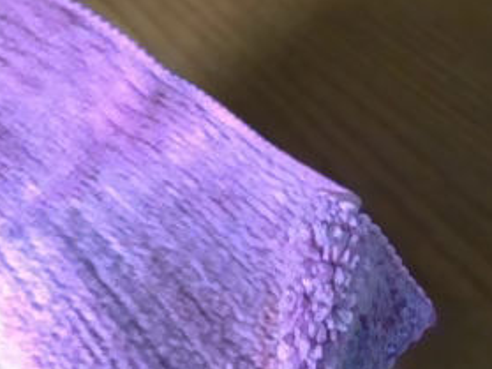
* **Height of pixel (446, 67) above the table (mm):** 0
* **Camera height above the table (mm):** 347
